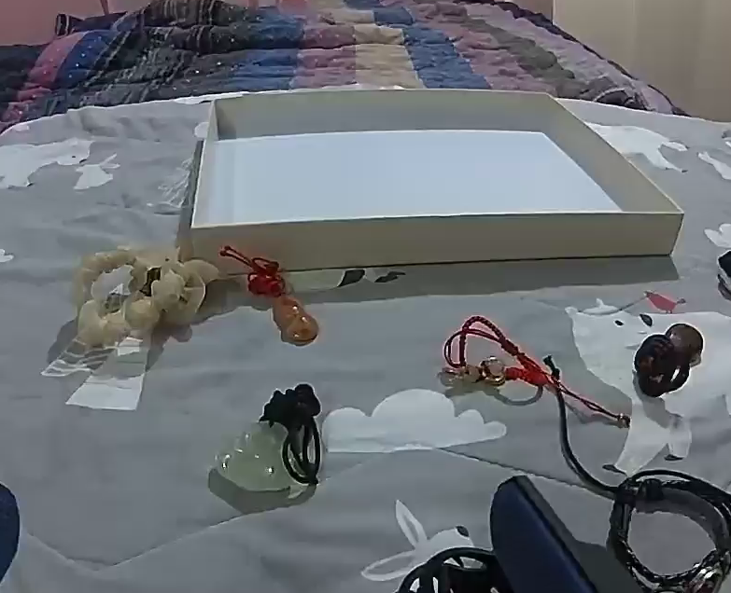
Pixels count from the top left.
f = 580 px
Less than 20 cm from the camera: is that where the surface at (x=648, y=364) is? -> no
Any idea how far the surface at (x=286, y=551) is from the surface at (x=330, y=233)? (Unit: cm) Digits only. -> 18.2
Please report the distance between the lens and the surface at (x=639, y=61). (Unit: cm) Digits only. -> 238.7
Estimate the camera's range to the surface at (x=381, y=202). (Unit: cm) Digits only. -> 41.2
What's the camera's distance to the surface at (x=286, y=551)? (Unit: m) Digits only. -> 0.199
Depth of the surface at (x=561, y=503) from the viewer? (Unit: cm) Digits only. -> 22.0
